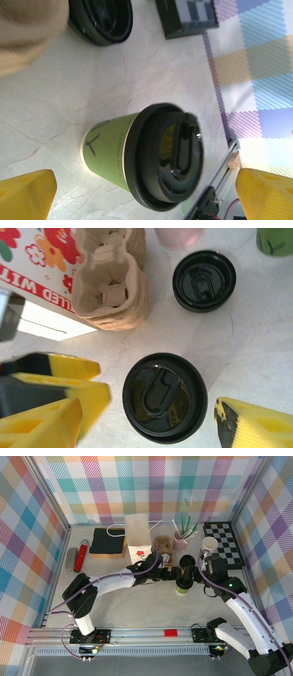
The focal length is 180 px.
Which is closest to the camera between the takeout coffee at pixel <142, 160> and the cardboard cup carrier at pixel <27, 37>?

The cardboard cup carrier

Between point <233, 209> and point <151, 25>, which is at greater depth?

Point <233, 209>

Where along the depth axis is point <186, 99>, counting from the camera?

Roughly 385 millimetres

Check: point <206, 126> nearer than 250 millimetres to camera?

No

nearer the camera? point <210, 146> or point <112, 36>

Point <112, 36>

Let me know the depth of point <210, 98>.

Roughly 470 millimetres

